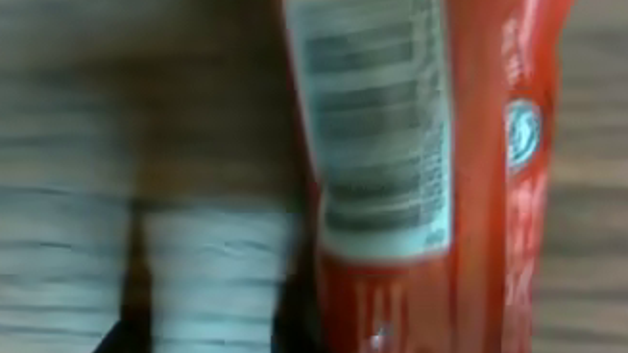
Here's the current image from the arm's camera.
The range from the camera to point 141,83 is 0.073 m.
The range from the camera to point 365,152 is 0.074 m.
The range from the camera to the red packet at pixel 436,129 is 0.074 m.
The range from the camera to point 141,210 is 0.082 m.
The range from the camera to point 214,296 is 0.091 m.
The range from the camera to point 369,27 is 0.067 m.
